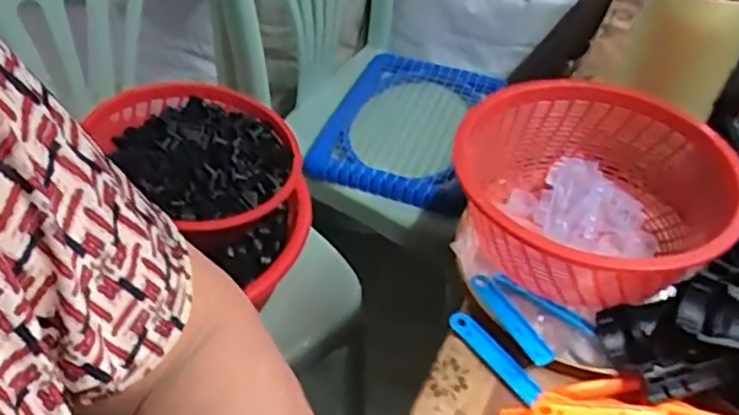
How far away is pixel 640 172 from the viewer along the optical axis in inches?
20.80

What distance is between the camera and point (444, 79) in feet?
3.725

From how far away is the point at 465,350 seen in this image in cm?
43.8

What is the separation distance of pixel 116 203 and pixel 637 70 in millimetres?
583

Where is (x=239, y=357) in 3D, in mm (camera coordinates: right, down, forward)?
(-67, 78, 363)

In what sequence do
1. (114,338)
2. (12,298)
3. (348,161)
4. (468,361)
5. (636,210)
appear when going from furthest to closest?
(348,161)
(636,210)
(468,361)
(114,338)
(12,298)

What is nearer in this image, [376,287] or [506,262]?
[506,262]

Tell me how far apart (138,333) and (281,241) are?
49.6 centimetres

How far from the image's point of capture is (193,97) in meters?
0.800

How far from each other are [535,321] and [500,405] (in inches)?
2.38

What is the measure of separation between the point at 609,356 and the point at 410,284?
55.1 centimetres

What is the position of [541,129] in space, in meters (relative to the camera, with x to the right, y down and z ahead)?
(0.131, -0.059, 0.530)

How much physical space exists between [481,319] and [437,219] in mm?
489

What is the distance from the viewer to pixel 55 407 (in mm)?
266

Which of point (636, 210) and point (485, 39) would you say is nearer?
point (636, 210)

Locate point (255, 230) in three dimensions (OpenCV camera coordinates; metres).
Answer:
(-0.128, 0.026, 0.789)

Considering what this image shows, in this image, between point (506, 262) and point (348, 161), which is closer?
point (506, 262)

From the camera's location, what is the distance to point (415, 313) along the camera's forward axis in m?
1.018

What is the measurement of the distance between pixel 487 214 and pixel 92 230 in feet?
0.753

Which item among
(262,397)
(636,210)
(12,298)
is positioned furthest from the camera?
(636,210)

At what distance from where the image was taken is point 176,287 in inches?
12.89

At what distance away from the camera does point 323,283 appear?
0.890m

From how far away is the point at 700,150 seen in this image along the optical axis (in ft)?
1.574
